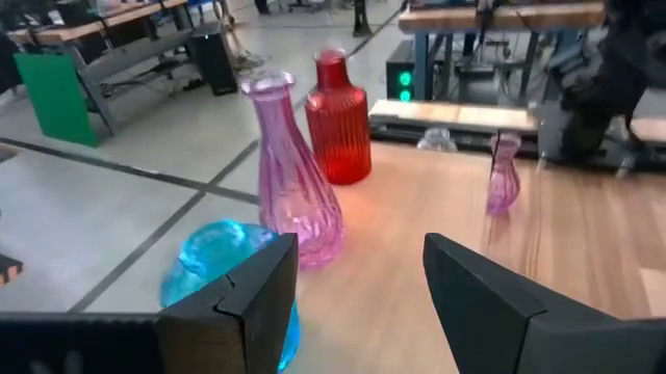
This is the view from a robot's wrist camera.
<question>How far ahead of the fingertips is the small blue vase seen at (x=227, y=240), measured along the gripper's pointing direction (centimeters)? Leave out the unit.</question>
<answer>5.7</answer>
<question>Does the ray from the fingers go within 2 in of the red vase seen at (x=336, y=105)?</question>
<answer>Yes</answer>
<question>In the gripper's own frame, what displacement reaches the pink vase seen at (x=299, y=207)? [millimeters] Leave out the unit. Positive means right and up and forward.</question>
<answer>[-37, -43, 136]</answer>
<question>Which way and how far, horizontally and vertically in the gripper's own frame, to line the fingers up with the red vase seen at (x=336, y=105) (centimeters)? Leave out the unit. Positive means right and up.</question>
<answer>[-1.0, 2.4]</answer>
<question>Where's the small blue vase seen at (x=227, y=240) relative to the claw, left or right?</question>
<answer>left</answer>
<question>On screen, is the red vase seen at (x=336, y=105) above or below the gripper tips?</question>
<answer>Above</answer>
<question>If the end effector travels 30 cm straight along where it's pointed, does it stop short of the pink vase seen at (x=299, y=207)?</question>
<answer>No</answer>
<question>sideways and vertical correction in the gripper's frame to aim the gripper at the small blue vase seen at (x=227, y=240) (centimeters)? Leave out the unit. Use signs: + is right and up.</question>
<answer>[-6.6, -2.8]</answer>
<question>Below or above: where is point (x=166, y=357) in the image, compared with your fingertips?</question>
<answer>Below</answer>
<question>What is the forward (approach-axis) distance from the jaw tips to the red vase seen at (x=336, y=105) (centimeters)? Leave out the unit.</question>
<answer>21.5</answer>
